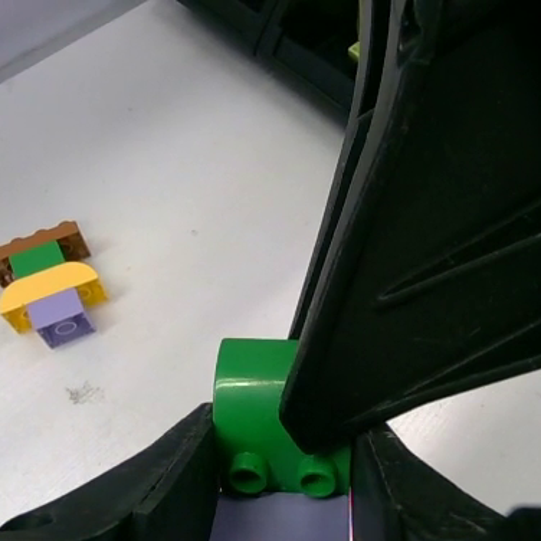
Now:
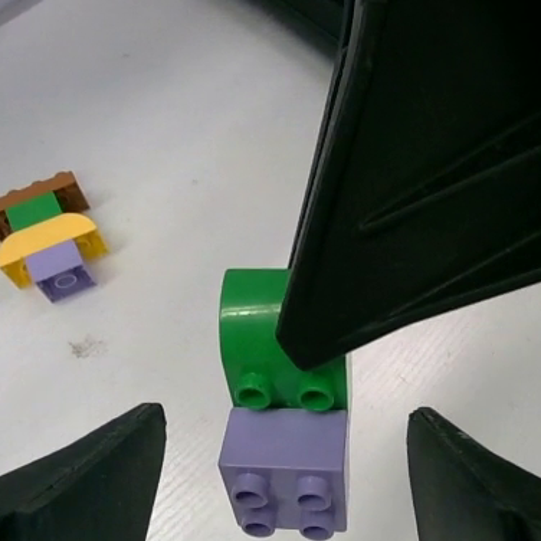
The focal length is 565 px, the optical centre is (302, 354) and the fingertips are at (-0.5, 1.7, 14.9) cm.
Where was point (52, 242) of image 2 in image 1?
[54, 290]
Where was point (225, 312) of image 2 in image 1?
[220, 383]
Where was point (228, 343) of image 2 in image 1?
[221, 418]
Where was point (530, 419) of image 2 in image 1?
[519, 470]
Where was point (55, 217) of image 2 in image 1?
[57, 266]
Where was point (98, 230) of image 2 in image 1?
[99, 279]
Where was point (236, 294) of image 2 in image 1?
[233, 365]
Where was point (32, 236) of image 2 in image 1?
[34, 284]
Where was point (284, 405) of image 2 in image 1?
[279, 488]
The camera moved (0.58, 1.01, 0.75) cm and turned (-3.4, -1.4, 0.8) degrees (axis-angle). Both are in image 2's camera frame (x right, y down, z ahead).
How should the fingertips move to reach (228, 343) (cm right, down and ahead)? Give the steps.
In image 1: (221, 418)
Lens distortion: small
With the camera's turn undone = (221, 418) rotated by (3.4, 1.4, -0.8) degrees = (236, 385)
Shift in y = 385 - 343 = 42 px
Pixels from centre = 385 - 354 = 31 px
Depth = (focal length * move down - pixels from centre * move ahead) / shift = (565 * 1.01 - 31 * 0.75) / 42 = (570.65 - 23.25) / 42 = 547.4 / 42 = 13.0 cm
Right of the camera = (x - centre x) * depth / focal length = (228 - 302) * 13.0 / 565 = -1.7 cm
Down from the camera = (y - centre y) * depth / focal length = (343 - 354) * 13.0 / 565 = -0.3 cm
From the fingertips = (right, down, depth) - fingertips = (-1.7, -0.3, 13.0) - (-0.5, 1.7, 14.9) = (-1.2, -2.0, -1.9) cm
Between the fingers? no
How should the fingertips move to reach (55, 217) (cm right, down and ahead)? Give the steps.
In image 1: (57, 266)
Lens distortion: small
With the camera's turn undone = (57, 266) rotated by (3.4, 1.4, -0.8) degrees = (69, 236)
Shift in y = 236 - 217 = 19 px
Pixels from centre = 236 - 354 = -118 px
Depth = (focal length * move down - pixels from centre * move ahead) / shift = (565 * 1.01 - (-118) * 0.75) / 19 = (570.65 - (-88.5)) / 19 = 659.15 / 19 = 34.7 cm
Right of the camera: about -15.3 cm
Down from the camera: about -8.5 cm
From the fingertips = (right, down, depth) - fingertips = (-15.3, -8.5, 34.7) - (-0.5, 1.7, 14.9) = (-14.8, -10.2, 19.8) cm
Between the fingers? no
